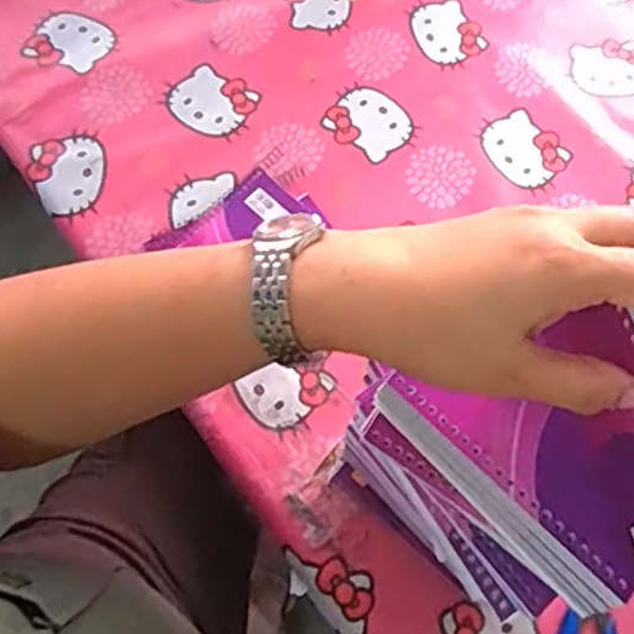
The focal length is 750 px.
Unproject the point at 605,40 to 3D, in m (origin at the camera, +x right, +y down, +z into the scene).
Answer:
(0.307, -0.292, 0.749)

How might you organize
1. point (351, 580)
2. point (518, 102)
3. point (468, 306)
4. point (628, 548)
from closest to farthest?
1. point (468, 306)
2. point (628, 548)
3. point (351, 580)
4. point (518, 102)

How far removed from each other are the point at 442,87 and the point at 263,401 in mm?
353

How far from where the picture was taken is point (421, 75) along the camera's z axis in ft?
2.390

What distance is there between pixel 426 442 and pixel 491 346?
0.366ft

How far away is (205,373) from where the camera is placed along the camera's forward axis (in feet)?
1.133

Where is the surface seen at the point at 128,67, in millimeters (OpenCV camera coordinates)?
(-187, -248, 713)

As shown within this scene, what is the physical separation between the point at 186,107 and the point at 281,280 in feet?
1.537

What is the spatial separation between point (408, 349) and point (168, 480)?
0.443 meters

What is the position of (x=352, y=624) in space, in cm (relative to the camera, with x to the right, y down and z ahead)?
(2.6, 20.8, 57.8)

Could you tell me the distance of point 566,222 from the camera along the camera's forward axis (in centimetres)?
28.1

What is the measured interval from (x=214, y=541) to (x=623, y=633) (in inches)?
12.89

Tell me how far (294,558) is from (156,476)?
0.472ft

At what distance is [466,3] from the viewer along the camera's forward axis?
0.757 metres

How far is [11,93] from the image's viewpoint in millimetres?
701

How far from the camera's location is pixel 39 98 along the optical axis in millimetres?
696

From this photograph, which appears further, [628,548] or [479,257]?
[628,548]

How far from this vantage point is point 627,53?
2.446 ft

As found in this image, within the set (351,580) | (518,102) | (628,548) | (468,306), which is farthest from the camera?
(518,102)

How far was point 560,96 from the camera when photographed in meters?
0.721

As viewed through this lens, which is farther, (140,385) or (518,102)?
(518,102)

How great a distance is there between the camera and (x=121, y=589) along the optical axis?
1.088ft

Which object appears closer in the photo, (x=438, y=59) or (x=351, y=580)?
(x=351, y=580)
